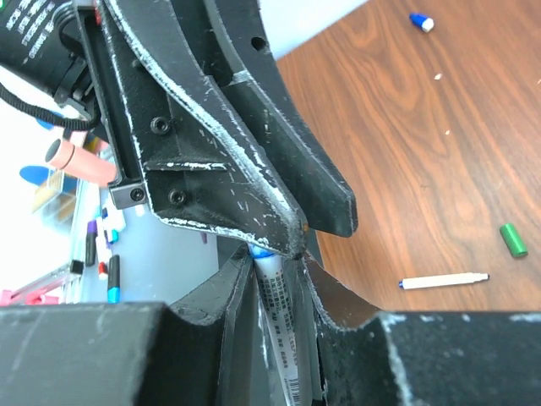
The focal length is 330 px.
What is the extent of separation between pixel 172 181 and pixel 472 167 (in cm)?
34.6

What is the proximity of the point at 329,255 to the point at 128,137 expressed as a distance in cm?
32.1

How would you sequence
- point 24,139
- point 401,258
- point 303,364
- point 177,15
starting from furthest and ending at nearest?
point 24,139
point 401,258
point 177,15
point 303,364

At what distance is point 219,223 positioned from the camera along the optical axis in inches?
4.70

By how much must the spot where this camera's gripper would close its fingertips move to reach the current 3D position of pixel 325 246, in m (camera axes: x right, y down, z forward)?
(0.064, 0.031, 0.279)

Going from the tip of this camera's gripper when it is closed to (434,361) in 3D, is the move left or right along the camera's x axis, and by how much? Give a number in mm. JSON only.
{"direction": "right", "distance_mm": 16}

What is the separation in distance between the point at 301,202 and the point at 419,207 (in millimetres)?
314

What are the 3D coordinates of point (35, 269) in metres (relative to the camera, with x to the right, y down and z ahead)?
(-1.515, 0.383, 2.061)

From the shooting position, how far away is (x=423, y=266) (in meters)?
0.36

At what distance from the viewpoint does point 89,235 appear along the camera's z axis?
725mm

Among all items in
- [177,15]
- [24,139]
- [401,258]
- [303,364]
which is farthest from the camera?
[24,139]

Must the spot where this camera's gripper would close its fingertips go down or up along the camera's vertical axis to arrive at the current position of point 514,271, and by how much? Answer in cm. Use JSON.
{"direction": "down", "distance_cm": 4.2}

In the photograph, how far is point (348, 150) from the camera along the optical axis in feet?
1.52

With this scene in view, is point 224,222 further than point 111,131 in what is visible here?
No

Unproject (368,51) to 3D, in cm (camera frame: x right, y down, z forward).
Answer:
(14.2, -24.2, 51.0)

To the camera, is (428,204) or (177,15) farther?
(428,204)

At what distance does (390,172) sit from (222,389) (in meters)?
0.39

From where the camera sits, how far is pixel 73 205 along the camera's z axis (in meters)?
2.14

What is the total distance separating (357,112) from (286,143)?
409mm

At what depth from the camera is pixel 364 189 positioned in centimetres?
42.8

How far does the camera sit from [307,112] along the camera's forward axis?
0.54m

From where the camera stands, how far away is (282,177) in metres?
0.11

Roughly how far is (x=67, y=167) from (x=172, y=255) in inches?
13.88

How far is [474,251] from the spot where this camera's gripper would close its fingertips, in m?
0.28

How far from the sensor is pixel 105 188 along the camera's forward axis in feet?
2.58

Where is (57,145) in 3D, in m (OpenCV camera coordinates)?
(-0.470, -0.135, 0.701)

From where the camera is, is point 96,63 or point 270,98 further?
point 96,63
